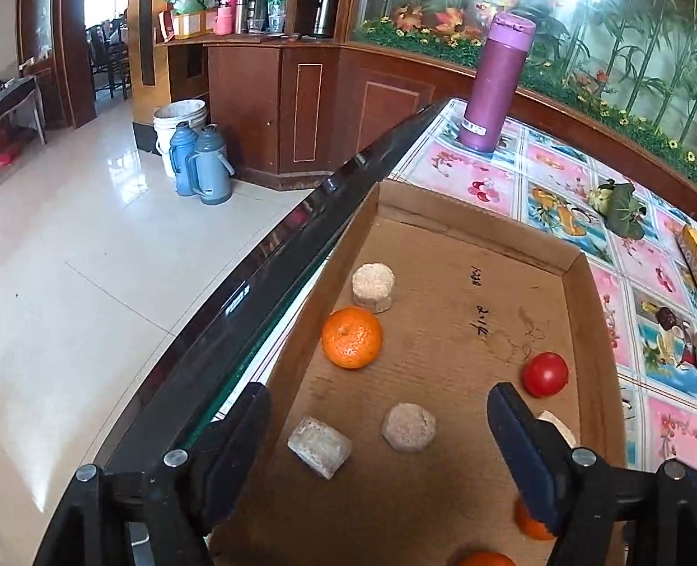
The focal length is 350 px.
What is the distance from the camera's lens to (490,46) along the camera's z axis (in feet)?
1.201

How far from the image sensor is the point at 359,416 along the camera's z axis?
18.7cm

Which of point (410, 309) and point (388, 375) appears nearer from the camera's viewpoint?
point (388, 375)

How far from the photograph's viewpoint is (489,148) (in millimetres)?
470

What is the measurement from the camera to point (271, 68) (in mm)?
1208

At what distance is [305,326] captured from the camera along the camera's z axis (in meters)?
0.194

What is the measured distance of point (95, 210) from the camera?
4.861 ft

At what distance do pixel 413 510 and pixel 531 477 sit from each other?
4.32 inches

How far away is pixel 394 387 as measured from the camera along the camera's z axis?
201mm

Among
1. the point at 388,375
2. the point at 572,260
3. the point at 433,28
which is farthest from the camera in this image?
the point at 433,28

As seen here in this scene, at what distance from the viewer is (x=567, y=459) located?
0.208 feet

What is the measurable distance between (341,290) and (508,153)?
1.384 feet

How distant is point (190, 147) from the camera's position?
1366mm

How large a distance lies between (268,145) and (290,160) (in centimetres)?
13.3

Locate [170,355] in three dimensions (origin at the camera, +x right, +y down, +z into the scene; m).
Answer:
(-0.122, 0.048, 0.209)

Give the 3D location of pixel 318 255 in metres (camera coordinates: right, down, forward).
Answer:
(-0.025, -0.023, 0.278)

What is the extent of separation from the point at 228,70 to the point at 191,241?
2.596 feet

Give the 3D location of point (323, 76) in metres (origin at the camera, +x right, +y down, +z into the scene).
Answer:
(-0.124, -0.885, 1.286)

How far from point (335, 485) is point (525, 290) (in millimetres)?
223

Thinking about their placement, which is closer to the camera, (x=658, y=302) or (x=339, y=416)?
(x=339, y=416)

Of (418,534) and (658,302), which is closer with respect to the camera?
(418,534)

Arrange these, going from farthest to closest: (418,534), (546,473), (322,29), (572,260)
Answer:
1. (322,29)
2. (572,260)
3. (418,534)
4. (546,473)

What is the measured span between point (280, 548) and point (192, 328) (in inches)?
6.18
